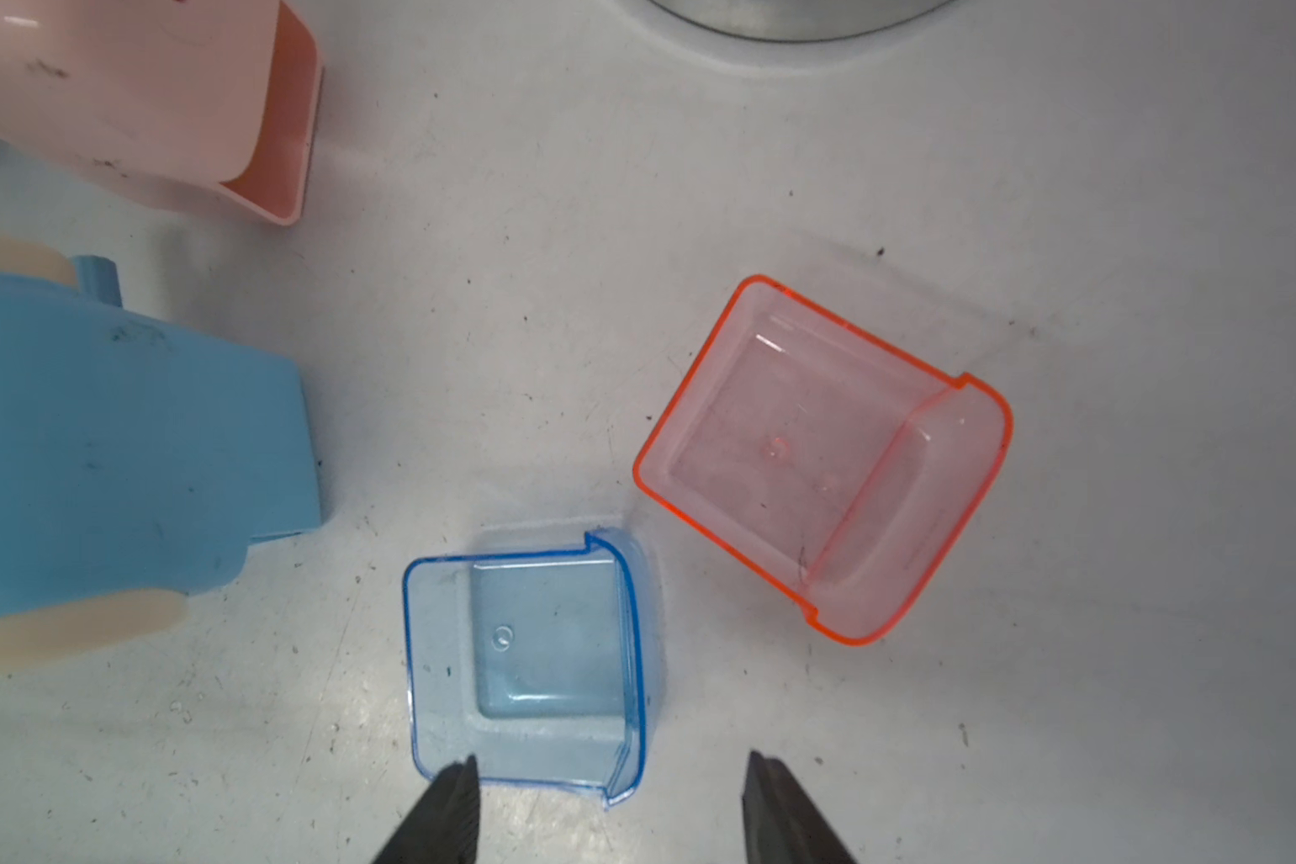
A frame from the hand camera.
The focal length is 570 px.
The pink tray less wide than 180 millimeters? yes
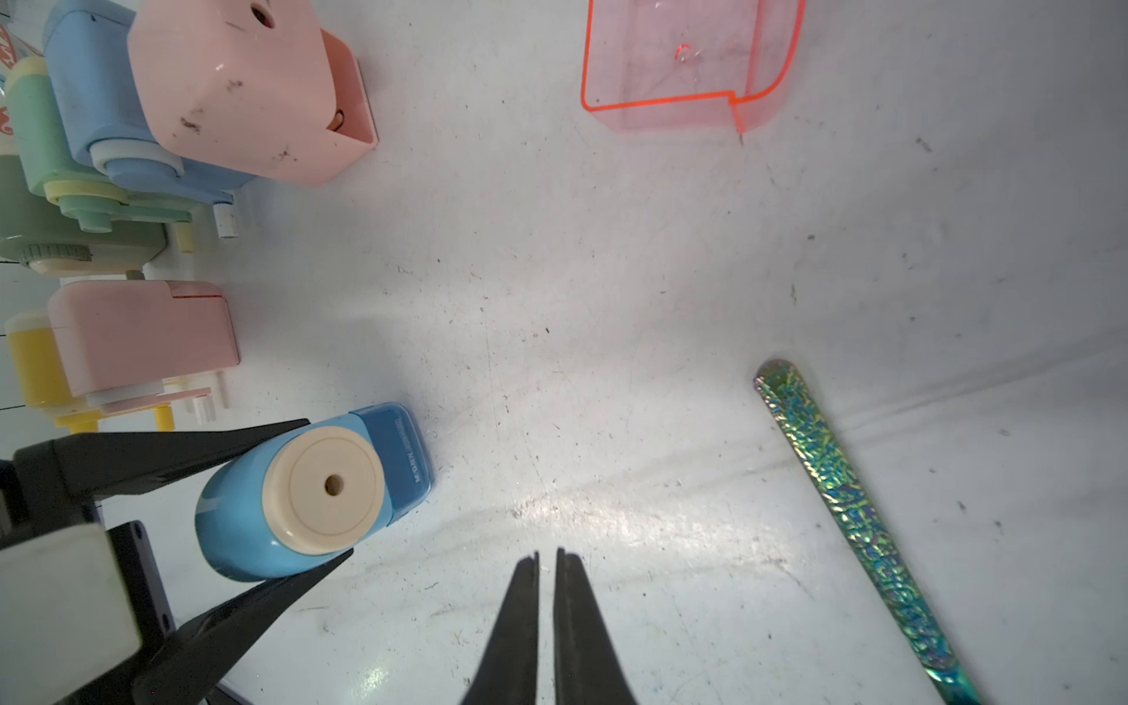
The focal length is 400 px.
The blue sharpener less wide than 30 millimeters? no
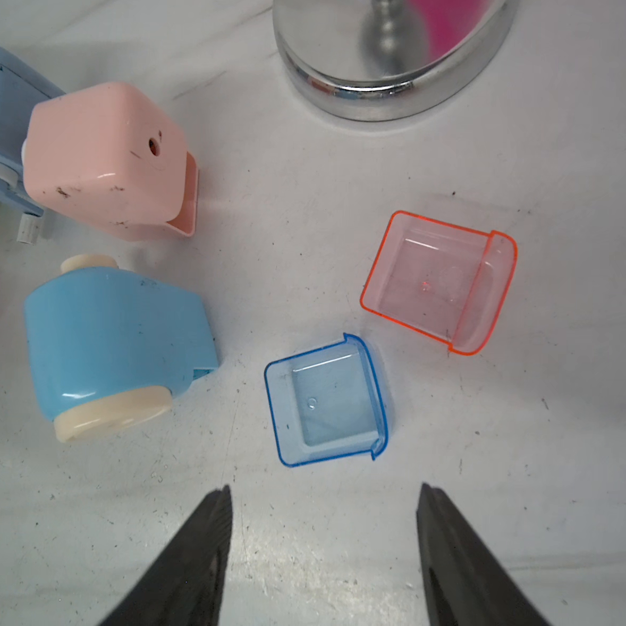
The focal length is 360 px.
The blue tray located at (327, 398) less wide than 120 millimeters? yes
